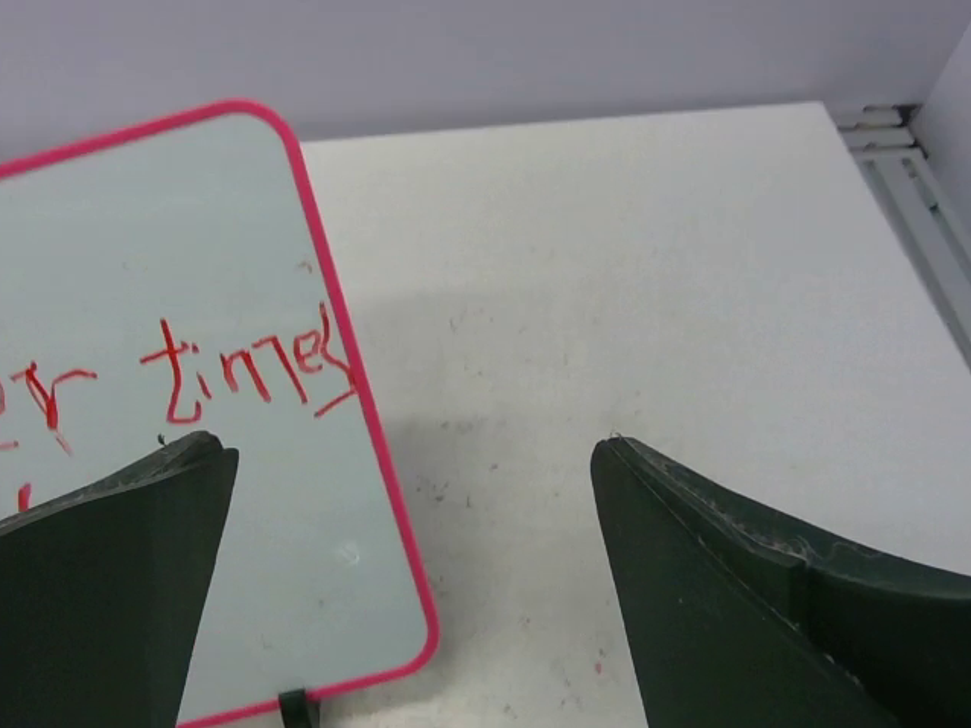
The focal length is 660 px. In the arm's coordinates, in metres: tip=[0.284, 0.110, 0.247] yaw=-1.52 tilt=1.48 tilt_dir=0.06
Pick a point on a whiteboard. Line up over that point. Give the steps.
Whiteboard: at (70, 305)
Going straight down, the gripper lands at: (473, 667)
Gap right in the picture ≈ -0.156 m
Gap up in the picture ≈ 0.111 m
Picture right, in the arm's axes = (cos(yaw), sin(yaw)) = (cos(-1.52), sin(-1.52)) = (0.051, -0.999)
Picture up, in the arm's axes = (-sin(yaw), cos(yaw)) = (0.999, 0.051)
Move = gap right · picture right + gap up · picture up = -0.156 · (0.051, -0.999) + 0.111 · (0.999, 0.051) = (0.103, 0.162) m
Goal = tip + move = (0.284, 0.110) + (0.103, 0.162) = (0.387, 0.272) m
Distance to move = √(0.103² + 0.162²) = 0.192 m
Lined up before moving (within 0.02 m)? 0.192 ≥ 0.02, so no
